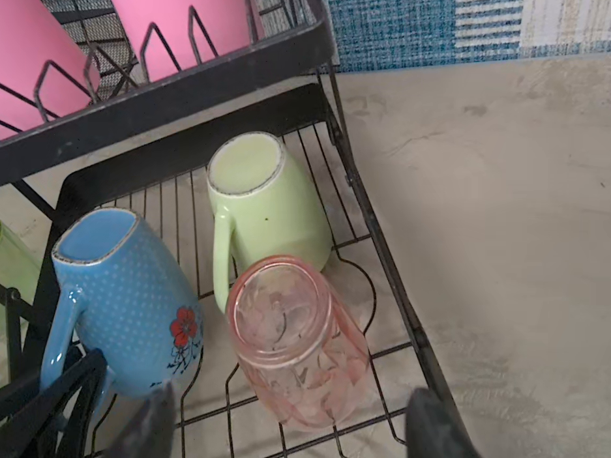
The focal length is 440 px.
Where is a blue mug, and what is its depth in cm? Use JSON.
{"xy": [130, 306], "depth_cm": 28.4}
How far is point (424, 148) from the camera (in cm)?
44.5
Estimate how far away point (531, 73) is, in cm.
46.3
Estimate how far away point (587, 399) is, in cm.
28.3
